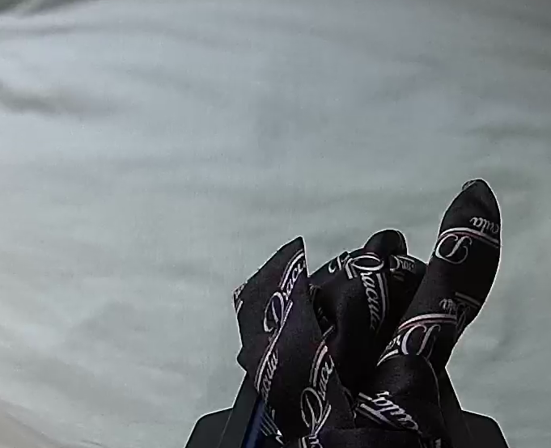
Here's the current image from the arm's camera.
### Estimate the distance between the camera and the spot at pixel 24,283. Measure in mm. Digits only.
238

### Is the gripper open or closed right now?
I can't tell for sure, because bunched-up fabric hides its fingers.

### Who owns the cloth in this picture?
The photo can't tell me who owns it.

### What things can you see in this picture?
I can see a bunched black cloth with looping white lettering, a pale green sheet-like surface, and dark parts of the gripper at the bottom edge.

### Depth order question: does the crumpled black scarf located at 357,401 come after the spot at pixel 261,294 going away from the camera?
no

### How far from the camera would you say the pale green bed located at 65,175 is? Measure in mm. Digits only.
275

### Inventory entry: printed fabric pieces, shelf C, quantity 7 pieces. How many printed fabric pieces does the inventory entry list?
The entry lists 7 pieces.

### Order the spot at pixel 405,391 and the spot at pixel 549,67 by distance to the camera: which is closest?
spot at pixel 405,391

